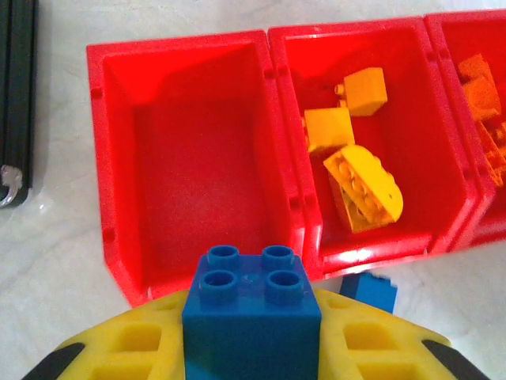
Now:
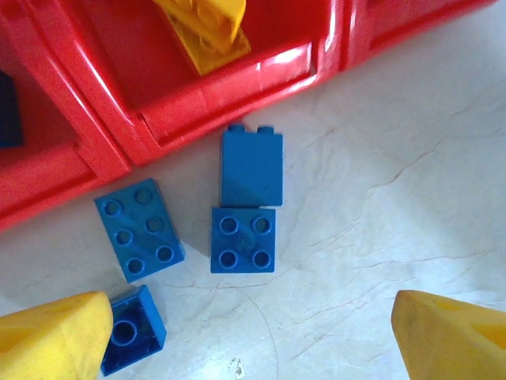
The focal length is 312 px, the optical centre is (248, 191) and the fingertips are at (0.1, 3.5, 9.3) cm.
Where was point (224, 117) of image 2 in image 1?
[365, 266]
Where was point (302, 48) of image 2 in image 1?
[426, 237]
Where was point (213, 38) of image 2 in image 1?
[367, 212]
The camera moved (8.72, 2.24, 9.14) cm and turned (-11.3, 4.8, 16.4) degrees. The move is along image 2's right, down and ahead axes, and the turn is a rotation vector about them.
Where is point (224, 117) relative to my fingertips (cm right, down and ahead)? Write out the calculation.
Match in image 1: (365, 266)
Lens distortion: small
With the camera's turn undone = (365, 266) rotated by (11.3, -4.8, -16.4) degrees = (342, 172)
Parallax in x = 342 - 224 = 118 px
Pixels from centre = 342 - 248 = 94 px
Depth = (focal length · move right - pixels from centre · move ahead) / parallax = (312 · 8.72 - 94 · 9.14) / 118 = (2720.64 - 859.16) / 118 = 1861.48 / 118 = 15.8 cm
Right of the camera = (x - centre x) · depth / focal length = (224 - 248) · 15.8 / 312 = -1.2 cm
Down from the camera = (y - centre y) · depth / focal length = (117 - 191) · 15.8 / 312 = -3.7 cm
From the fingertips = (right, down, depth) - fingertips = (-1.2, -3.7, 15.8) - (0.1, 3.5, 9.3) = (-1.3, -7.2, 6.5) cm
Between the fingers? no
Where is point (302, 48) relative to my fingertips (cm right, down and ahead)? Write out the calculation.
Match in image 1: (426, 237)
Lens distortion: small
With the camera's turn undone = (426, 237) rotated by (11.3, -4.8, -16.4) degrees = (391, 129)
Parallax in x = 391 - 302 = 89 px
Pixels from centre = 391 - 248 = 143 px
Depth = (focal length · move right - pixels from centre · move ahead) / parallax = (312 · 8.72 - 143 · 9.14) / 89 = (2720.64 - 1307.02) / 89 = 1413.62 / 89 = 15.9 cm
Right of the camera = (x - centre x) · depth / focal length = (302 - 248) · 15.9 / 312 = 2.8 cm
Down from the camera = (y - centre y) · depth / focal length = (48 - 191) · 15.9 / 312 = -7.3 cm
From the fingertips = (right, down, depth) - fingertips = (2.8, -7.3, 15.9) - (0.1, 3.5, 9.3) = (2.7, -10.8, 6.6) cm
Between the fingers? no
